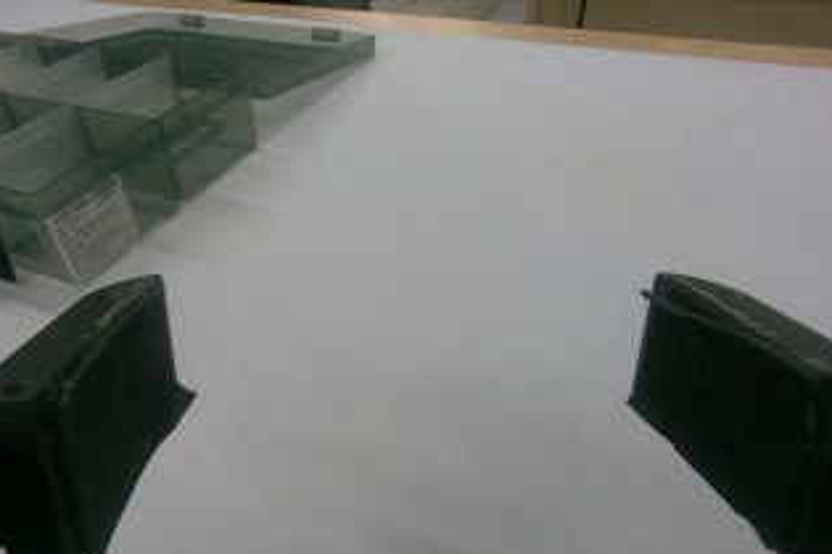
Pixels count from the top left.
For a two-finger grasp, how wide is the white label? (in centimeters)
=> The white label: about 3.1 cm.
